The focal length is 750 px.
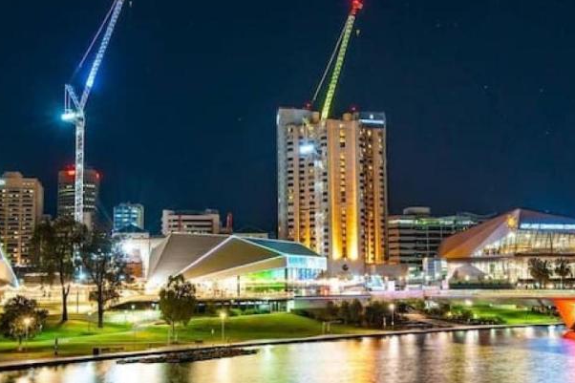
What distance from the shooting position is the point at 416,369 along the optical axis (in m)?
53.3

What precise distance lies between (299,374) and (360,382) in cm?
559

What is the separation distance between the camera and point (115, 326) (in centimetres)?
8150

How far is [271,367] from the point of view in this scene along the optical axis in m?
55.2

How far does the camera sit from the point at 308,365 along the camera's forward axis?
5616cm

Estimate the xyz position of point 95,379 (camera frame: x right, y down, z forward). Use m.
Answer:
(-12.33, 12.23, 49.48)

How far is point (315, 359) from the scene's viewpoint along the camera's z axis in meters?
60.0

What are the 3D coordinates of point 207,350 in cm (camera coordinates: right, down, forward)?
(-684, 1390, 6597)

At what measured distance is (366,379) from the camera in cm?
4799

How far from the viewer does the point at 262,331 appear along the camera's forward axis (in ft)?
262

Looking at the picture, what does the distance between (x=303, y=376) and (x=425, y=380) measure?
820cm

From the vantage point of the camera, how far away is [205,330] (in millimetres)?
78265

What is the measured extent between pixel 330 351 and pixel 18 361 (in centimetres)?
2566

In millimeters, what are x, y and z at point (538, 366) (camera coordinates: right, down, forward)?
(18419, 12848, 53217)

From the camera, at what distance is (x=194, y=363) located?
58.9 m
